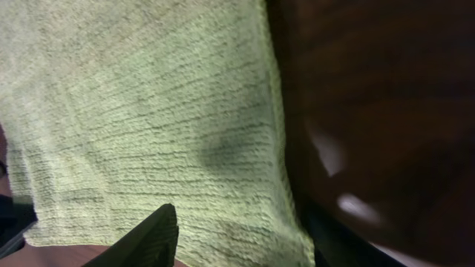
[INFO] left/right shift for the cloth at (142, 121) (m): left 0.05
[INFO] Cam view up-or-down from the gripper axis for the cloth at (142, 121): up
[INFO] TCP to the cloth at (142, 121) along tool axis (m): 0.04
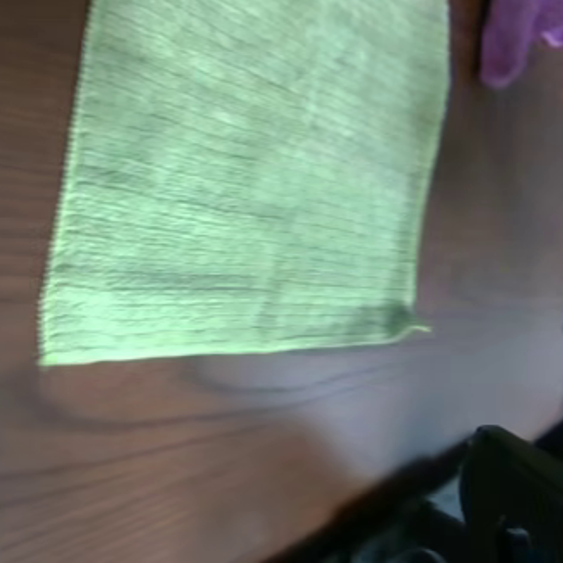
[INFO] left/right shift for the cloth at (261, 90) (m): right 0.03
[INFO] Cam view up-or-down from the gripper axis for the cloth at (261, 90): up
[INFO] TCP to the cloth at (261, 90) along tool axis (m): 0.25
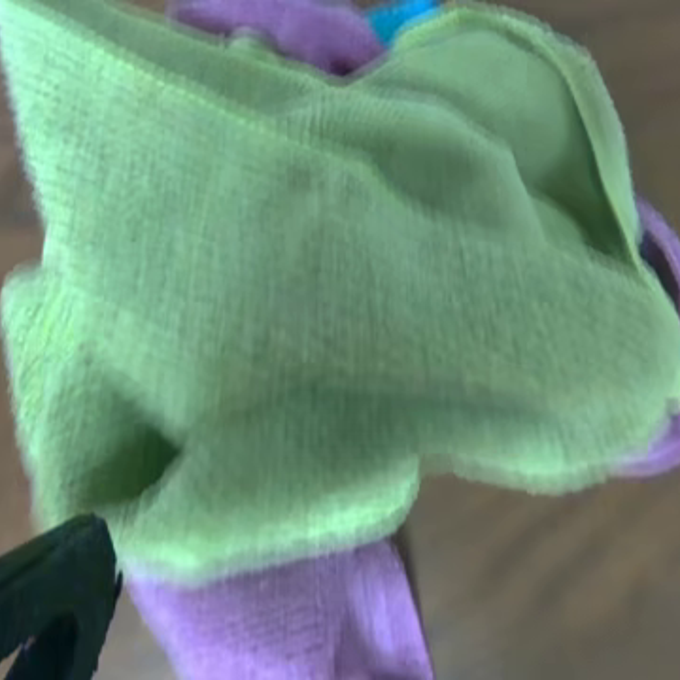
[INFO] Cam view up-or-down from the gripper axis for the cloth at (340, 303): up
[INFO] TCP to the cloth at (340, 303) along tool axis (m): 0.07
